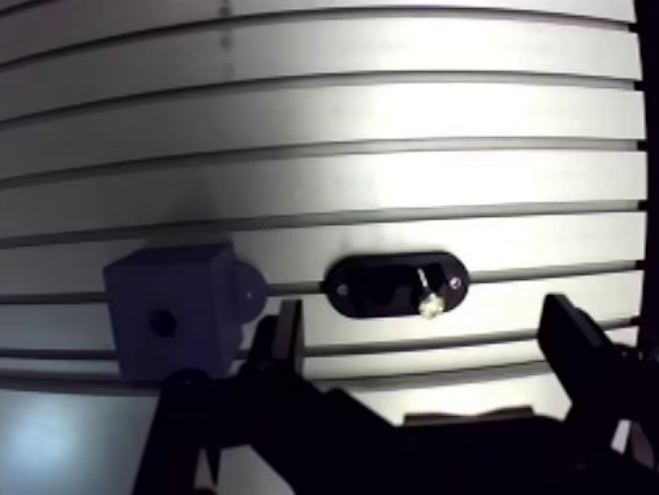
Q1. What is the position of the small silver bolt expressed in the camera frame? Axes: x right, y down, z forward. Answer in cm.
A1. (6.1, 3.4, 32.1)

